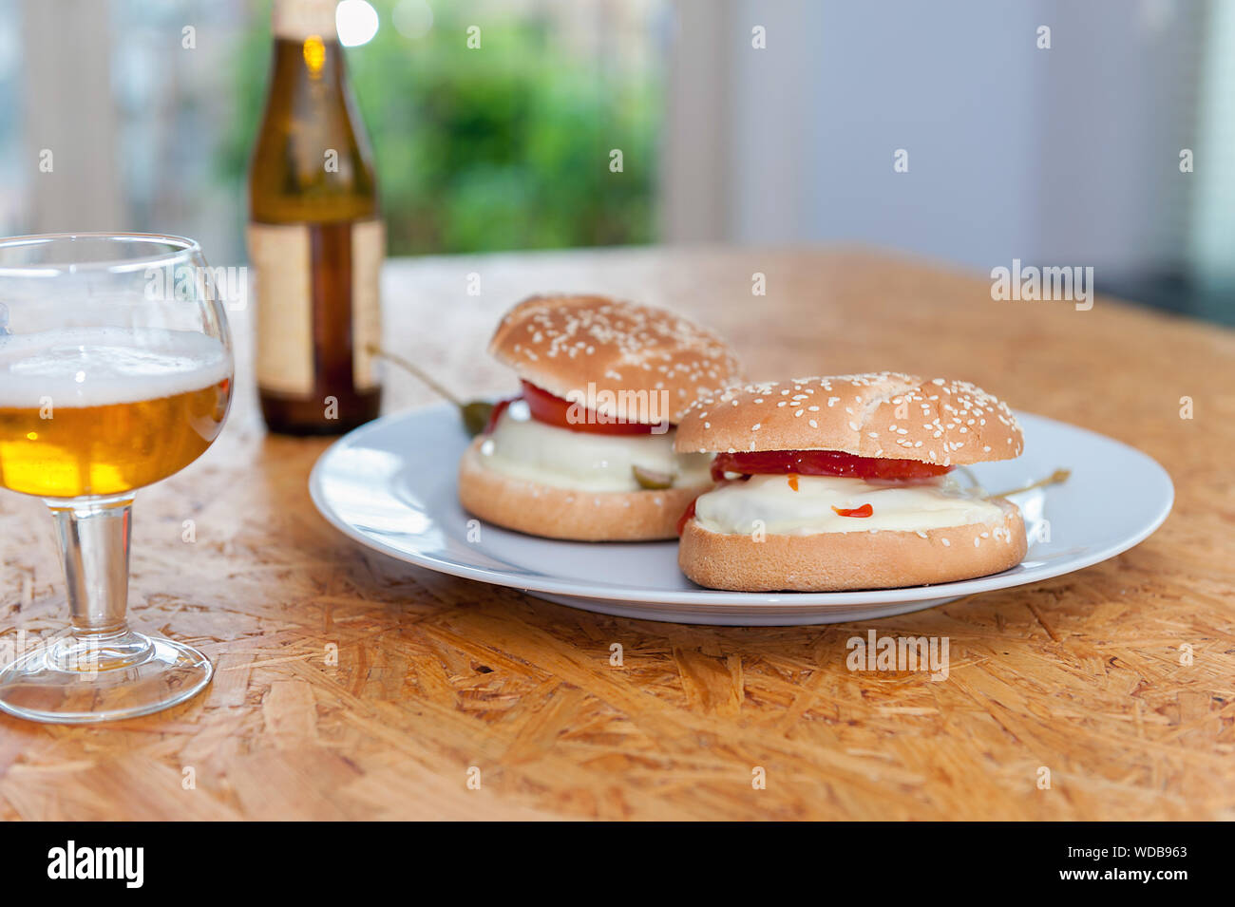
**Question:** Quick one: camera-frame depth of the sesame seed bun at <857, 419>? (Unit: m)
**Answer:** 0.573 m.

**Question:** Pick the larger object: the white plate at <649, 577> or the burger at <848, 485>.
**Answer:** The white plate.

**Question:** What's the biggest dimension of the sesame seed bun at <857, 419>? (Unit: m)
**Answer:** 0.100 m.

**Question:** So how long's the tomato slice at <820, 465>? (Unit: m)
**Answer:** 0.072 m.

